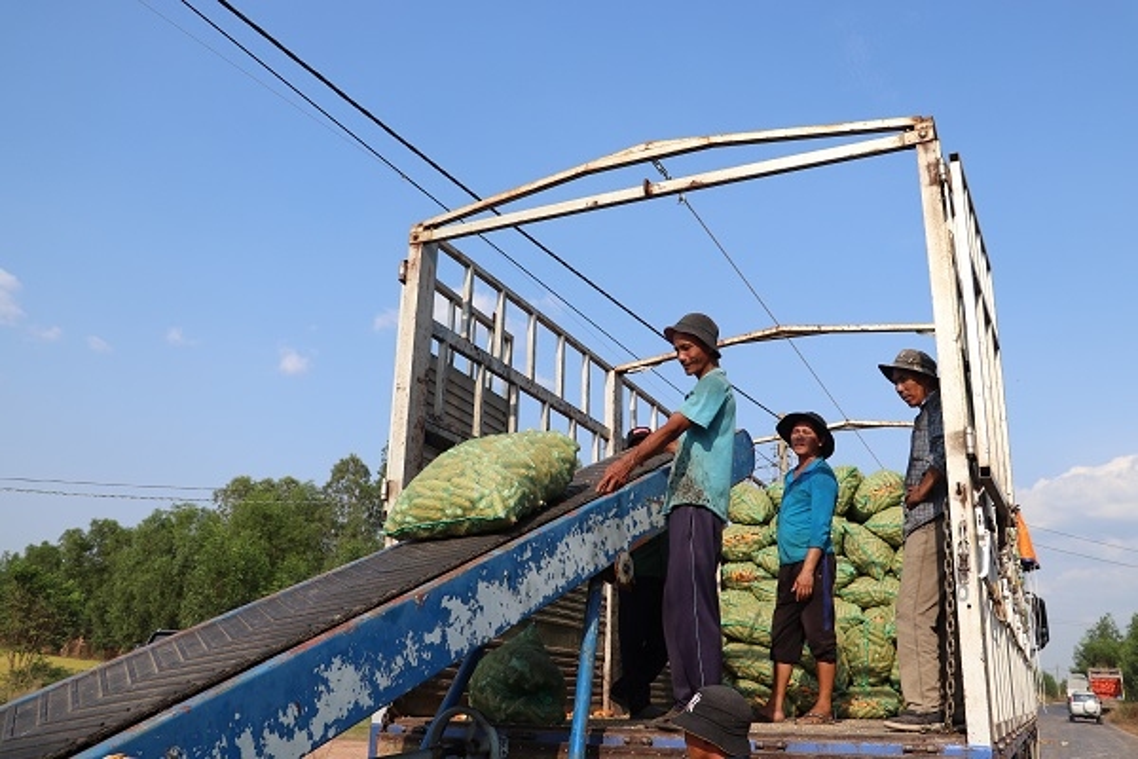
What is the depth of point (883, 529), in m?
6.520
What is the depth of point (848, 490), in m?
6.789
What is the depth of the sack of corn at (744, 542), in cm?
681.2
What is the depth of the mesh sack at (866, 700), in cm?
557.8
